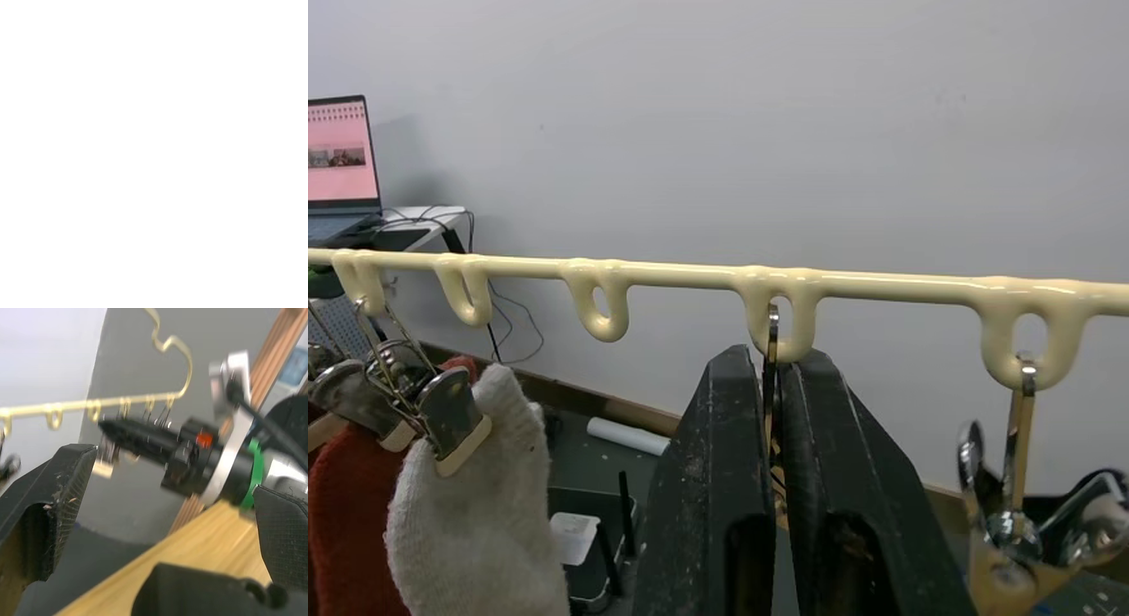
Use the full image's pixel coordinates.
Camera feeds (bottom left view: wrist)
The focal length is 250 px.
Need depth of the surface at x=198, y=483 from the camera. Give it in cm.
19.3
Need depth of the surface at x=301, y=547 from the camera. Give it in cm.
7.3
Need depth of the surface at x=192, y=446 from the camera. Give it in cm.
18.8
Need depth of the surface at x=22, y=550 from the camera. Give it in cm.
6.4
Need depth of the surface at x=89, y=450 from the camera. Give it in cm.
9.0
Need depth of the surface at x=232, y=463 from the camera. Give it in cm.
18.7
